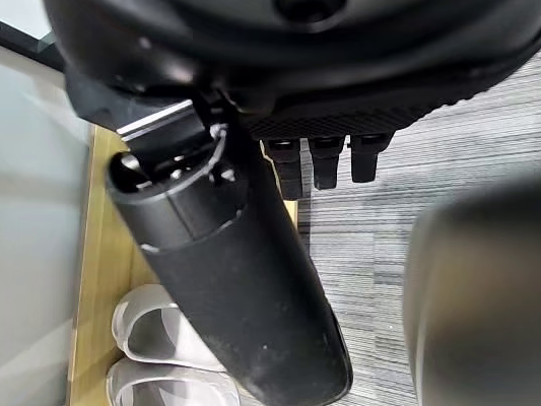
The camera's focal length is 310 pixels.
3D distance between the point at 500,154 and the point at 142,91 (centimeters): 66
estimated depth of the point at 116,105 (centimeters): 6
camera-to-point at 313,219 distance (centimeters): 69
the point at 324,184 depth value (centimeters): 15
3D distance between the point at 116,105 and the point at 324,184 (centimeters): 11
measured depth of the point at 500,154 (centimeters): 54
